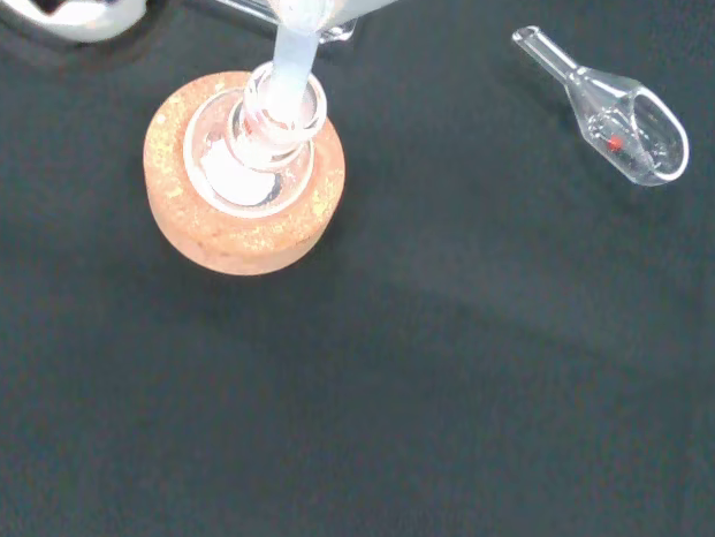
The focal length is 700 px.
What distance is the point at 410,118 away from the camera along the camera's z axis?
340 mm

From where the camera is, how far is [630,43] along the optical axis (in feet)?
1.27

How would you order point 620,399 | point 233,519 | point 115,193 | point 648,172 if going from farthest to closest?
1. point 648,172
2. point 620,399
3. point 115,193
4. point 233,519

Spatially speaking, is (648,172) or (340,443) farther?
(648,172)

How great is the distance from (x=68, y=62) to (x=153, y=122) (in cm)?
6.0

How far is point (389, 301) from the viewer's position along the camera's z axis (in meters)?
0.31

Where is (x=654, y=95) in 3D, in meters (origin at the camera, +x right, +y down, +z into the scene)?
(0.145, -0.085, 0.346)

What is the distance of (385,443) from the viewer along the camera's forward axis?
0.29 m

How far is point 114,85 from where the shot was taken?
0.31 metres

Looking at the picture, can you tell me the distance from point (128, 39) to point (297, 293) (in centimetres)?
13.6

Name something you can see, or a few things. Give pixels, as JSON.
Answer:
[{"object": "funnel", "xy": [287, 61]}, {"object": "cork ring", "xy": [244, 228]}]

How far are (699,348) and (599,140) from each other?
0.11 m

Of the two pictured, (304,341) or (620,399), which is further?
(620,399)

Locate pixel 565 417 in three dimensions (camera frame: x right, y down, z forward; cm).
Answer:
(9.2, 6.6, 31.4)

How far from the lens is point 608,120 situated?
0.35 m

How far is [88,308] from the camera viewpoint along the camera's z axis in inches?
10.94

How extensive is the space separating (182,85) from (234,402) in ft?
0.47

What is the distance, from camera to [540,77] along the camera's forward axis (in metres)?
0.37
